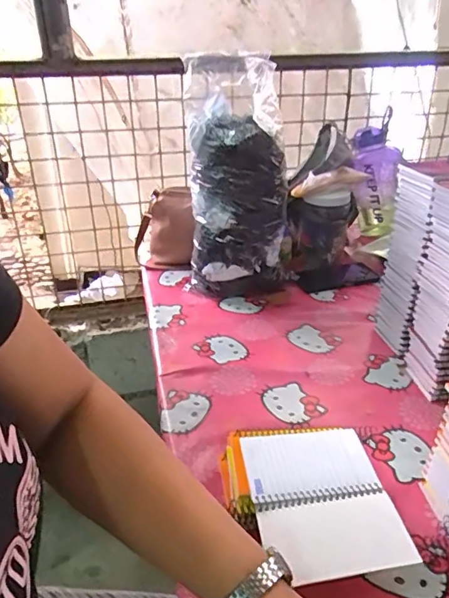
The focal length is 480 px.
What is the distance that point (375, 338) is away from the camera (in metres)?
0.790

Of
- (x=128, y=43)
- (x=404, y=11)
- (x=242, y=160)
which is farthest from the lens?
(x=404, y=11)

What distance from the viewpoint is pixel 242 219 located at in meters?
0.817

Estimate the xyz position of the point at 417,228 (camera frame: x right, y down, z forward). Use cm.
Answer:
(27.0, -9.9, 66.9)

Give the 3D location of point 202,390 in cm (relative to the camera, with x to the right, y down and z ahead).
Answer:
(-3.1, 13.1, 68.8)

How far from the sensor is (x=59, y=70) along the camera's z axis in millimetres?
896

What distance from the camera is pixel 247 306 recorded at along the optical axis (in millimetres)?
871

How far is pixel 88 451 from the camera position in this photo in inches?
14.83

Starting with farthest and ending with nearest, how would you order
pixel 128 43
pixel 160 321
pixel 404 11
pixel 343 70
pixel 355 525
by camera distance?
pixel 404 11, pixel 128 43, pixel 343 70, pixel 160 321, pixel 355 525

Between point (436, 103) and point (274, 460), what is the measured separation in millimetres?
1023

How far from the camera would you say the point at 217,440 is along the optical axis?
1.983 ft

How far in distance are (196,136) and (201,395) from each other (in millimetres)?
422

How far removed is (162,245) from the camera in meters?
1.012

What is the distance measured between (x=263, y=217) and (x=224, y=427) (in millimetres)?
376

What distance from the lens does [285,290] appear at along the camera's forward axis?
913mm

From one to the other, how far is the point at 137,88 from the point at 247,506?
34.05 inches

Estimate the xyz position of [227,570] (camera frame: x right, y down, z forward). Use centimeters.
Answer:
(0.2, 19.3, 34.0)

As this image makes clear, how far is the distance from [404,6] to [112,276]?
1322 millimetres

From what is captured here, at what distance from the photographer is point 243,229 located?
0.828 metres

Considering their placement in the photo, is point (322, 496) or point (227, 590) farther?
point (322, 496)

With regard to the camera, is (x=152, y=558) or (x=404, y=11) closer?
(x=152, y=558)

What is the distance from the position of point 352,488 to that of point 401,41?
5.423ft

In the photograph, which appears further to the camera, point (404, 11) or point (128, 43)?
point (404, 11)
